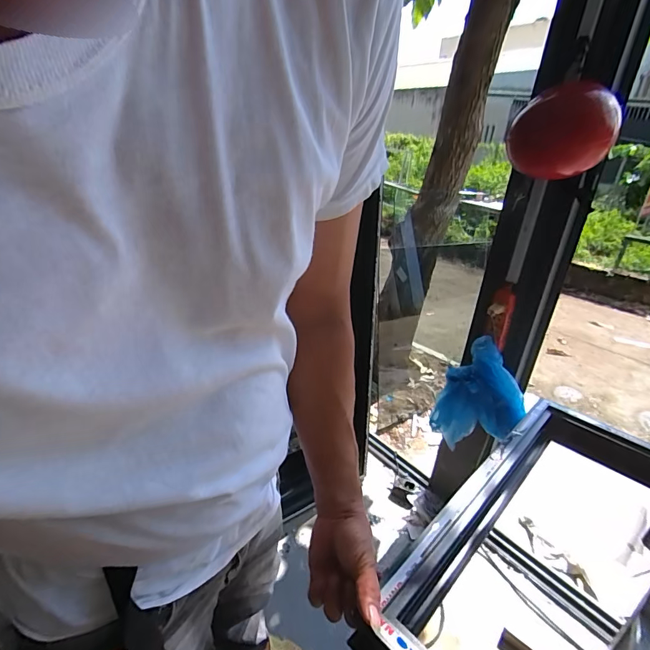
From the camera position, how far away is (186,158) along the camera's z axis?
0.181 metres

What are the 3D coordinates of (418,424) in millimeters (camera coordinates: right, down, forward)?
(479, 511, 1999)

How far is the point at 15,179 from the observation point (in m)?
0.142

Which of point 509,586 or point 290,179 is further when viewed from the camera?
point 509,586

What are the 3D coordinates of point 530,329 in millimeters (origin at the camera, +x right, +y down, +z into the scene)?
(598, 12, 1133)

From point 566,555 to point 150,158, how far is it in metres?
1.732

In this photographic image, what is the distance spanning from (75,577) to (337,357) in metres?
0.296

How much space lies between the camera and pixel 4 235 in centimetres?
14.5

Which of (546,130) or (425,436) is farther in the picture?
(425,436)

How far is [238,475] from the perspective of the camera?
11.47 inches

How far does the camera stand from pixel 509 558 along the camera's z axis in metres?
1.312

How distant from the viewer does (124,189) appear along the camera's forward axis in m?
0.174

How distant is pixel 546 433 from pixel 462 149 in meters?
1.667

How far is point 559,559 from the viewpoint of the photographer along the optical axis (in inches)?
52.82

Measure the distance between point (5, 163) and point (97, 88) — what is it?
0.143 feet

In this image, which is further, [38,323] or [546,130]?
[546,130]

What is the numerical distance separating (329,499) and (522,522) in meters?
1.407

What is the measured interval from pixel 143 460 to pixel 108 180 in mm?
167

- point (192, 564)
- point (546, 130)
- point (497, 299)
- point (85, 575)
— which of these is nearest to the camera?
point (85, 575)

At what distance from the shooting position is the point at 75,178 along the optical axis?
0.509 feet

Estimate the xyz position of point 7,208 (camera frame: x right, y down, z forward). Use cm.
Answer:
(-11.7, -4.3, 14.4)

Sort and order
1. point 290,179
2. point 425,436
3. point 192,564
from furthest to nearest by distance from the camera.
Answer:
point 425,436 → point 192,564 → point 290,179

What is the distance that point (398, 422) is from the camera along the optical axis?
201.1 centimetres
